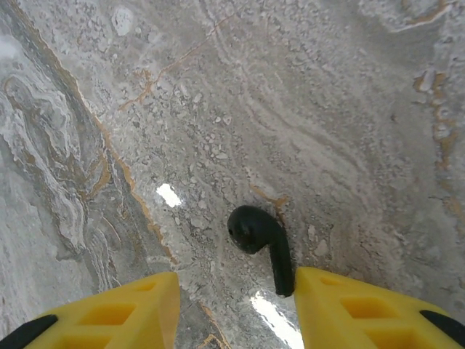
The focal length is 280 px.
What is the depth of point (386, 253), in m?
0.08
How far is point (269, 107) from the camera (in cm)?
9.1
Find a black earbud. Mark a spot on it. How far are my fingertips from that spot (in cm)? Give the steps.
Where the fingertips would meet: pixel (236, 282), depth ≈ 9.3 cm
Black earbud: pixel (252, 228), depth ≈ 9.1 cm
Ahead = object depth - fingertip depth = 9.1 - 9.3 = -0.2 cm
Right of the fingertips ≈ 0.5 cm
Down from the fingertips ≈ -1.8 cm
Distance = √(ahead² + right² + down²) = √((-0.2)² + 0.5² + (-1.8)²) = 1.9 cm
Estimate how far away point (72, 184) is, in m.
0.13
